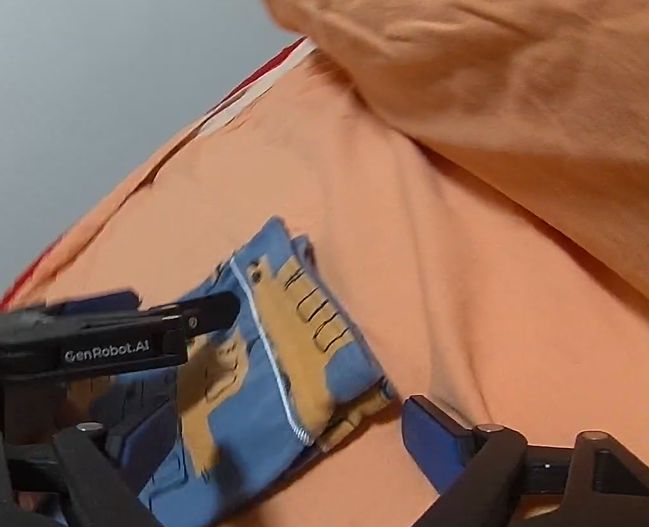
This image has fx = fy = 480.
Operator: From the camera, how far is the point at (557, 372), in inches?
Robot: 4.8 in
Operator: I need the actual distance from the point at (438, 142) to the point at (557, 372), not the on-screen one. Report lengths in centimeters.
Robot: 10.8 cm
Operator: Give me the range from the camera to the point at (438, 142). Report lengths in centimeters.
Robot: 19.2 cm
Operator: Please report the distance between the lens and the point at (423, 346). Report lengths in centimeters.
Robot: 15.7 cm
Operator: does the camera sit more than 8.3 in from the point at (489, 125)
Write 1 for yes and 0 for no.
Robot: 0
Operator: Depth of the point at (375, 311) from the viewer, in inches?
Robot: 7.1 in
